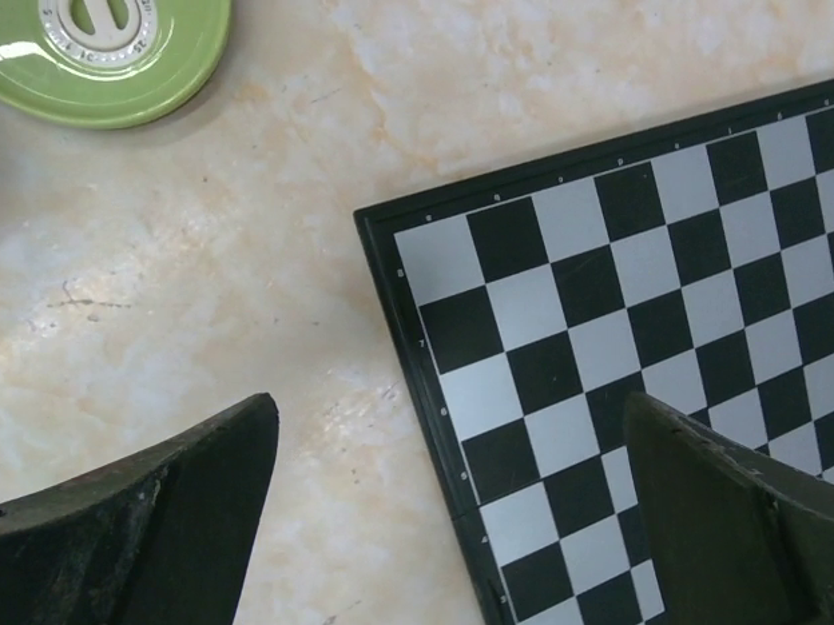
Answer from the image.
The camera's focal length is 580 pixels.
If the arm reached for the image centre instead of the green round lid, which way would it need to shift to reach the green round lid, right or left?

Left.

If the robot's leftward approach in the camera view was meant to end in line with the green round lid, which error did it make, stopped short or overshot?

Stopped short.

